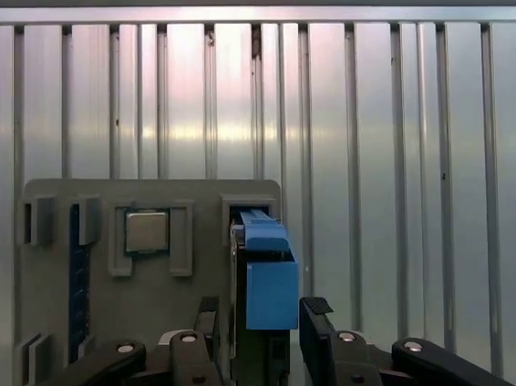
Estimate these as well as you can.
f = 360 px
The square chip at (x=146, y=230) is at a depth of 28.2 cm.
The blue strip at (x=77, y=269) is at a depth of 27.2 cm.
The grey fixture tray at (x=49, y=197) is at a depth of 28.4 cm.
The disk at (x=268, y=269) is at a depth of 14.1 cm.
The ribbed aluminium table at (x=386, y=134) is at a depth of 30.8 cm.
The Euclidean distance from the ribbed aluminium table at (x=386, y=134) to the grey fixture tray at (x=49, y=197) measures 28.1 cm.
